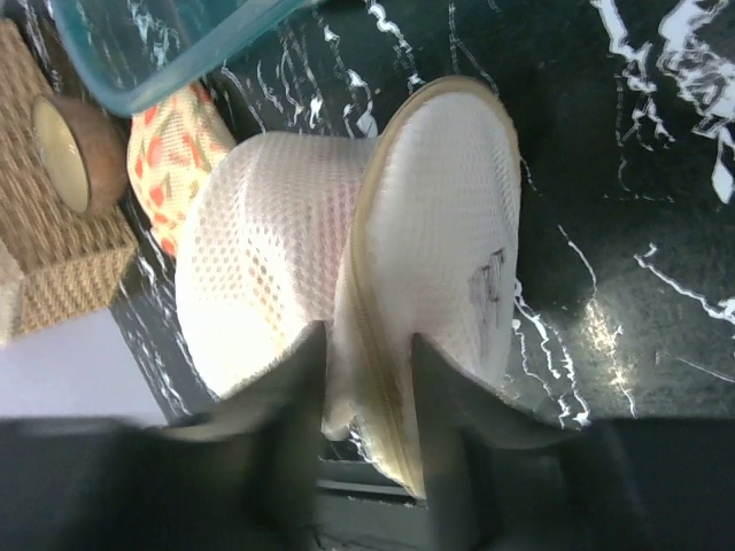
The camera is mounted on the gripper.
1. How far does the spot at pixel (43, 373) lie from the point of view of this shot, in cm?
72.5
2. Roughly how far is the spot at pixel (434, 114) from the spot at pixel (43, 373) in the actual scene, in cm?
81.9
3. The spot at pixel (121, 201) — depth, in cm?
57.9
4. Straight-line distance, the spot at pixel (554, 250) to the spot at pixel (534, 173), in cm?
4.3
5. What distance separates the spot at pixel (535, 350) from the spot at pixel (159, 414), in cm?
74.0
